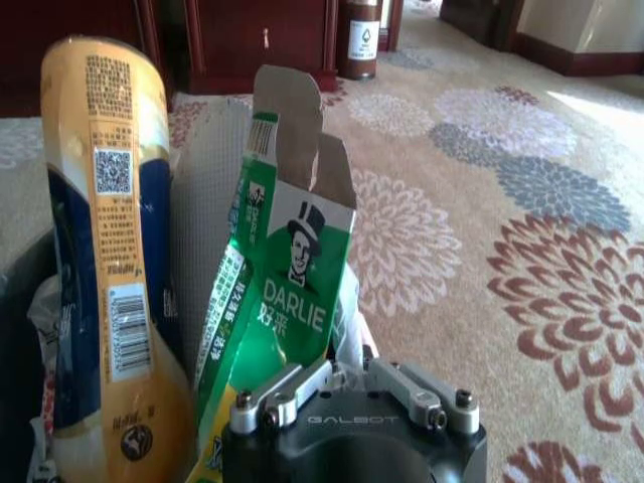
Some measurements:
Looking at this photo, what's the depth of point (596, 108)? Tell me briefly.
It's roughly 151.2 centimeters from the lens.
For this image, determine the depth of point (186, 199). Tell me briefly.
The depth is 19.7 centimeters.
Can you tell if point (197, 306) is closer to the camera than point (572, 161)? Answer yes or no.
yes
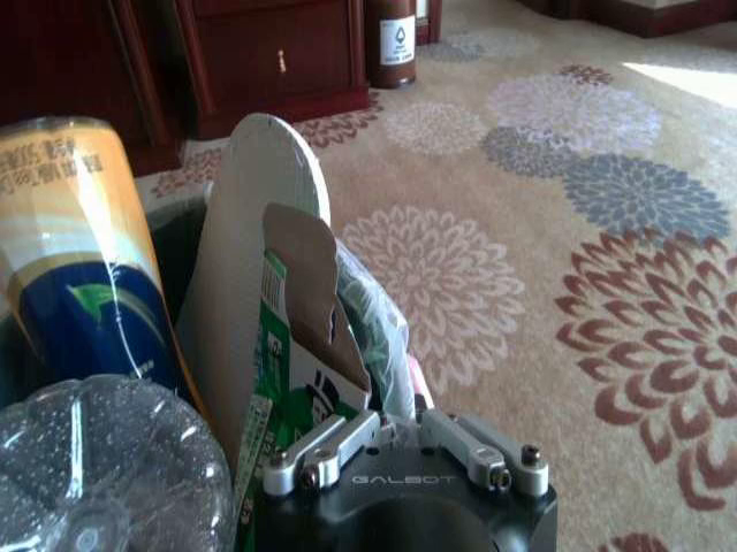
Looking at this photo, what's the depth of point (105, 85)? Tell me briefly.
It's roughly 99.0 centimeters from the lens.
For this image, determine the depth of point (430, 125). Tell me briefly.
The depth is 124.5 centimeters.
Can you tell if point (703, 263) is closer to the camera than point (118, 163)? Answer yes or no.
no
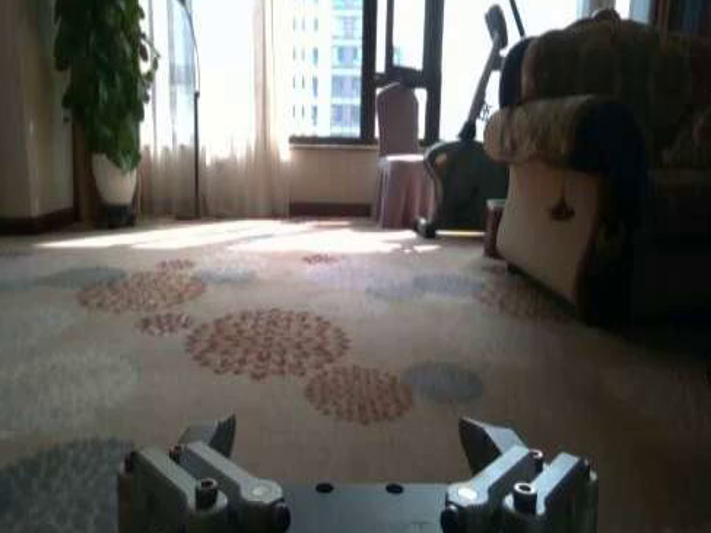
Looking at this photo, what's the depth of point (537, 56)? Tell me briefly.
It's roughly 242.5 centimeters from the lens.
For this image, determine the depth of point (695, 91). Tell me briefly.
The depth is 244.8 centimeters.
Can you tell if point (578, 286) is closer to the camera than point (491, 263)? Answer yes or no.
yes
